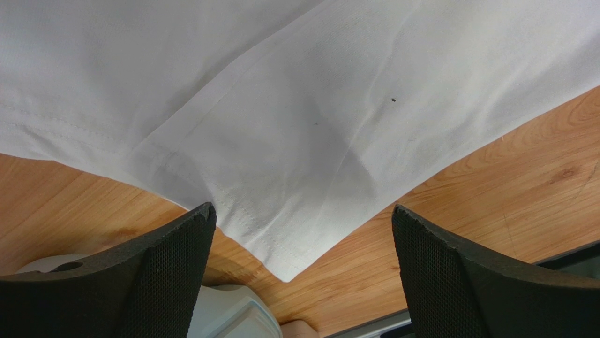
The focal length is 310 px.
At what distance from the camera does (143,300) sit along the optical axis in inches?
3.27

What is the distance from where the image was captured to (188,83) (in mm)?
123

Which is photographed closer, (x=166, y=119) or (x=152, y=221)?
(x=166, y=119)

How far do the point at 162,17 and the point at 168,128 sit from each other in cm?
4.8

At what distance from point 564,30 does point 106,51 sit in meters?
0.179

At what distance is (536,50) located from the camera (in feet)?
0.416

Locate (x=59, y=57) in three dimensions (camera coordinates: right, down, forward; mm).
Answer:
(-90, -42, 111)

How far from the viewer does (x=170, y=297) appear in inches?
3.92

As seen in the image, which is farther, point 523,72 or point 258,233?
point 258,233

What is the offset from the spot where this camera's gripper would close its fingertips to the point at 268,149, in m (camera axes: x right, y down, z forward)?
(-0.017, -0.030, 0.001)

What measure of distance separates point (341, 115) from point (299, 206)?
2.58 inches

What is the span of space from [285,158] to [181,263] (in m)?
0.070

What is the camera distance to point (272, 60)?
0.393 feet

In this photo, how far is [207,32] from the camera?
110 mm

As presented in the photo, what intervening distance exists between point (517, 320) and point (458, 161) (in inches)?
4.82

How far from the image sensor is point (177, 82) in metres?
0.122

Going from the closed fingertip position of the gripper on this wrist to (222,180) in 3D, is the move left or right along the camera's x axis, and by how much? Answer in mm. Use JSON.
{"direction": "left", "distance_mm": 43}

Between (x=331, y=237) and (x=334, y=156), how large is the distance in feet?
0.232

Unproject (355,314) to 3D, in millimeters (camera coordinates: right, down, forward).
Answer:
(52, 145, 308)

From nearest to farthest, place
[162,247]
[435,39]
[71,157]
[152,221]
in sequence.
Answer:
[162,247] < [435,39] < [71,157] < [152,221]

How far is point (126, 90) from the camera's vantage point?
0.122 m

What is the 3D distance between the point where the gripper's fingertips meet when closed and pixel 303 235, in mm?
57

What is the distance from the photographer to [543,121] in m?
0.155

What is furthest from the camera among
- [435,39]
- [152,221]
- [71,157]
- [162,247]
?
[152,221]

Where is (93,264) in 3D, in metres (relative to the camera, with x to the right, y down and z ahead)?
(-0.053, 0.023, 0.076)

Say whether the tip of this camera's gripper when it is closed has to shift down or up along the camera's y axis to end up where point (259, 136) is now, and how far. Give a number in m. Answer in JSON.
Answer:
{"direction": "up", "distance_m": 0.036}

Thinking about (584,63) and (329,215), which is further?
(329,215)
